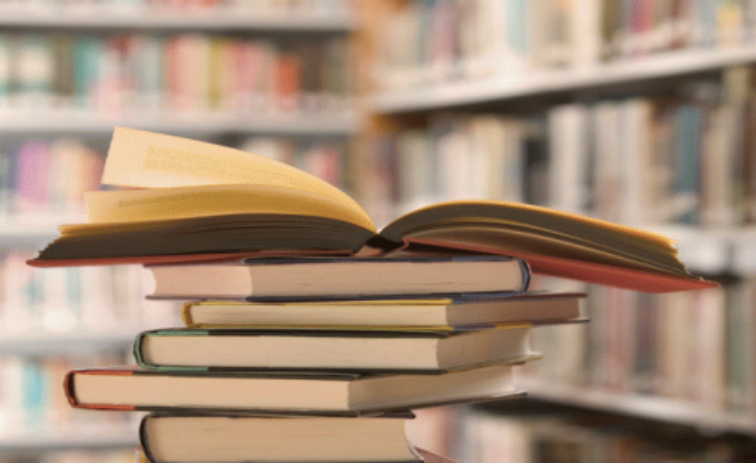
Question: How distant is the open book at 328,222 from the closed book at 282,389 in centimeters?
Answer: 7.9cm

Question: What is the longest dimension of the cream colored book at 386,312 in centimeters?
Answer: 18.3cm

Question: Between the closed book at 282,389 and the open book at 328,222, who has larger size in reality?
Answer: The open book

